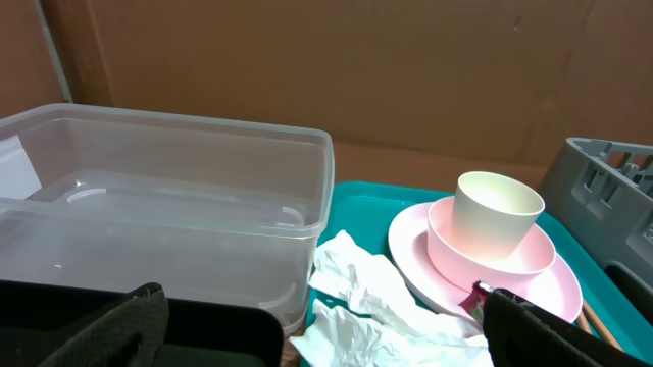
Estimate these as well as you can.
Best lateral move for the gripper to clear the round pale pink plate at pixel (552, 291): left.
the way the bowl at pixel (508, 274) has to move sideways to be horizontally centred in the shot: left.
